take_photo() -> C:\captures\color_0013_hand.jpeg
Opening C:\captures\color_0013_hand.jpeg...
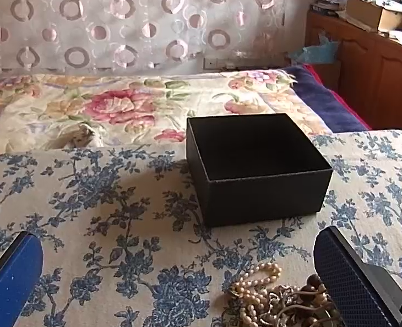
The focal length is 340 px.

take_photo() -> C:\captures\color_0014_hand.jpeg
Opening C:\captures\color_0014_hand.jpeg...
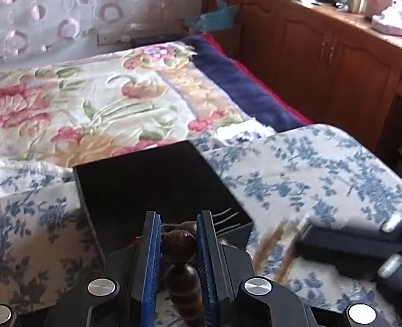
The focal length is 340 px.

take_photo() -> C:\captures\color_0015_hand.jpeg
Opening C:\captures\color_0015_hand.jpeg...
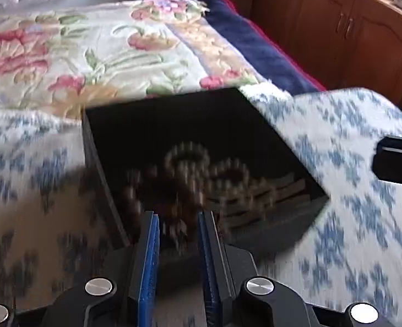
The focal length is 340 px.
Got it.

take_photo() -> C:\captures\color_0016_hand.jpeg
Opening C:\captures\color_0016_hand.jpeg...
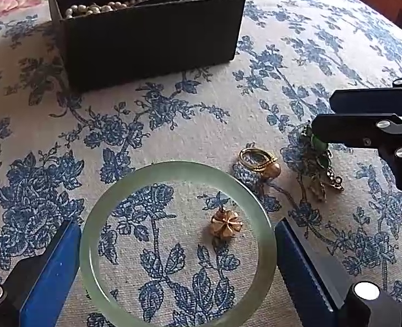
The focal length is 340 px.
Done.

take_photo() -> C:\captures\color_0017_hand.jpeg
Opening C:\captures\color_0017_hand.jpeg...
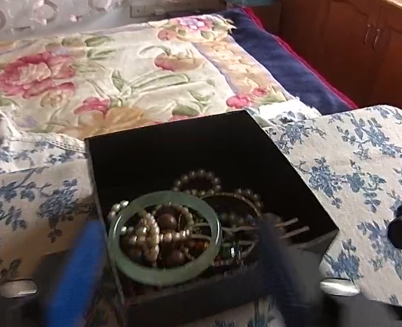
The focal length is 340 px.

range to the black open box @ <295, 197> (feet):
0.7
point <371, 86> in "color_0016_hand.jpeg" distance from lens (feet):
0.9
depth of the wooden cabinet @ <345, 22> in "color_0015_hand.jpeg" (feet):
4.4
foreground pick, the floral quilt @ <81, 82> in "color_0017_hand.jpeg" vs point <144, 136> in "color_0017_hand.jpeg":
point <144, 136> in "color_0017_hand.jpeg"
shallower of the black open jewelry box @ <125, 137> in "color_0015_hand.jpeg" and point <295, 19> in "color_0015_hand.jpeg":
black open jewelry box @ <125, 137> in "color_0015_hand.jpeg"
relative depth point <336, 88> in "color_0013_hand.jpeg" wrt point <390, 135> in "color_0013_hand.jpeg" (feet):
4.8
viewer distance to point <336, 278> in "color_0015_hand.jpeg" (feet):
0.7
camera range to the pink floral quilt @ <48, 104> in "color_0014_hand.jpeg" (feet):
3.4
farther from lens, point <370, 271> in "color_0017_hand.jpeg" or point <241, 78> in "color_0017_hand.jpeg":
point <241, 78> in "color_0017_hand.jpeg"
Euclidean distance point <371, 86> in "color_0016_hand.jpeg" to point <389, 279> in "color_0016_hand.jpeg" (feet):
0.6
